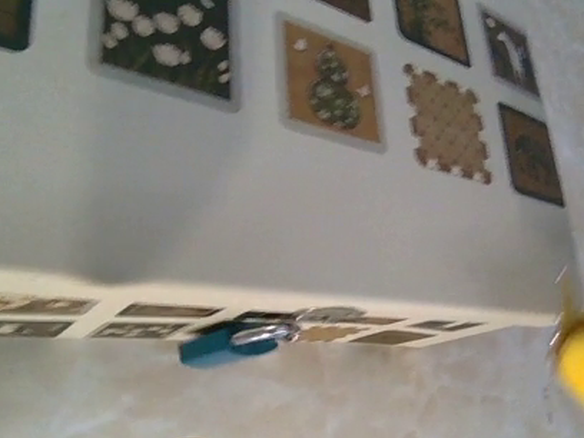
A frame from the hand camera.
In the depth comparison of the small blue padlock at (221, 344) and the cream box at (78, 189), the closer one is the cream box.
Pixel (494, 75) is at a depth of 0.229 m.
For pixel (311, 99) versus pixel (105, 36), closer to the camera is pixel (105, 36).
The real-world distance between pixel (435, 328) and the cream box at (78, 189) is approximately 0.142 m.
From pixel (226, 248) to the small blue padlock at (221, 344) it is 0.052 m.
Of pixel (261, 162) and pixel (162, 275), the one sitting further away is pixel (261, 162).
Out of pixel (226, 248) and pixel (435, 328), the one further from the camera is pixel (435, 328).
